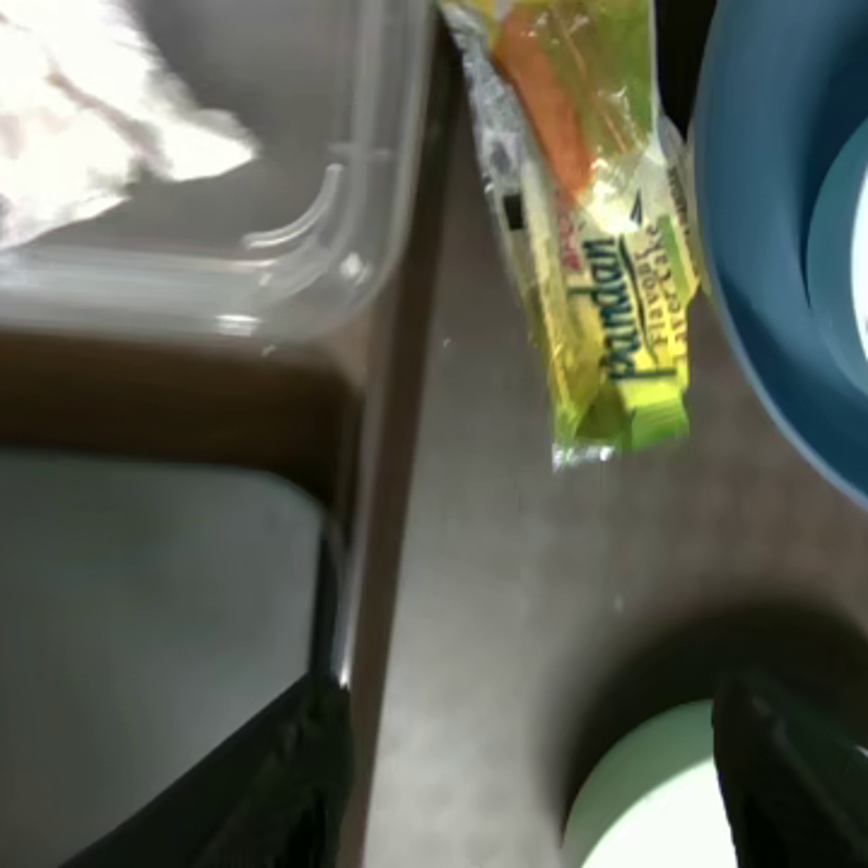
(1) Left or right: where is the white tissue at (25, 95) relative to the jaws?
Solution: left
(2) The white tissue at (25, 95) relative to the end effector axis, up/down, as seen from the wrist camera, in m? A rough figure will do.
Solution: 0.06 up
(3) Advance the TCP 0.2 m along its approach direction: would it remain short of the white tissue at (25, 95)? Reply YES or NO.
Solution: NO
